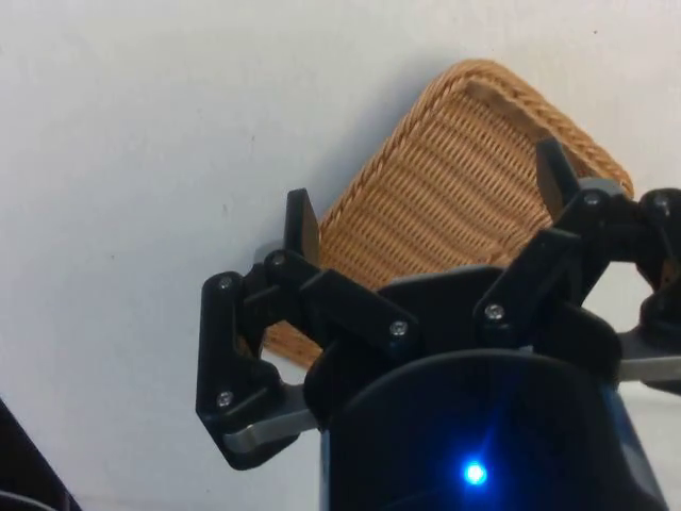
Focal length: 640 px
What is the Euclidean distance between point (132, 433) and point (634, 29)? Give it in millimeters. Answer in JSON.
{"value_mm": 602}
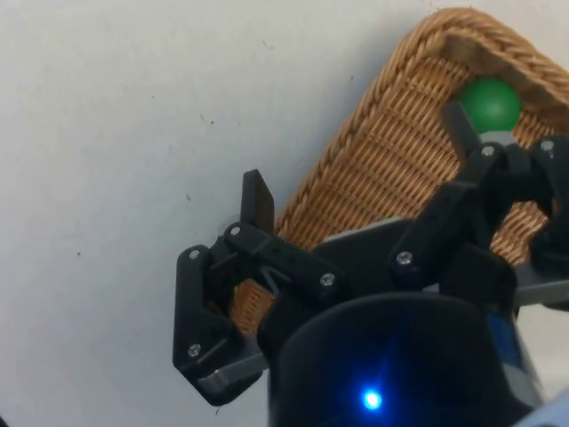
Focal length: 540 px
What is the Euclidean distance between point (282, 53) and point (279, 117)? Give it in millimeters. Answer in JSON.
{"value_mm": 46}
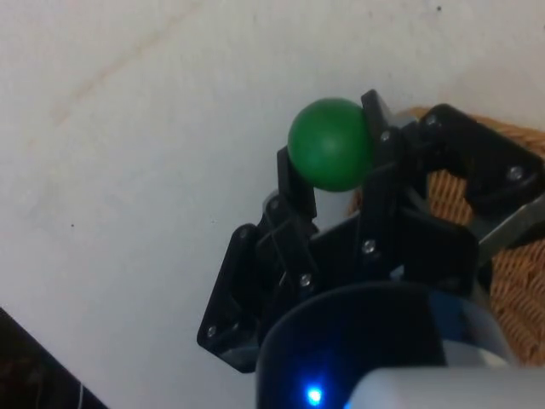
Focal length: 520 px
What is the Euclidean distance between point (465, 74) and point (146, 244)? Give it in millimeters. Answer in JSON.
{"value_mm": 323}
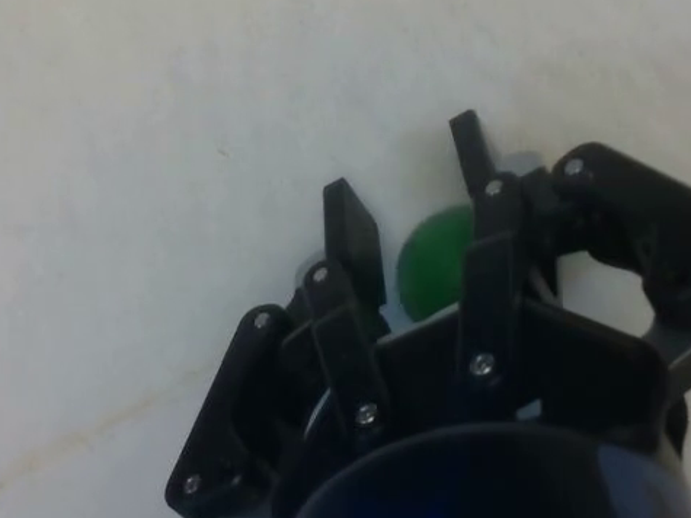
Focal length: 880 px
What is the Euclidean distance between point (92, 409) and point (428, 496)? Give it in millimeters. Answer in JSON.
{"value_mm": 225}
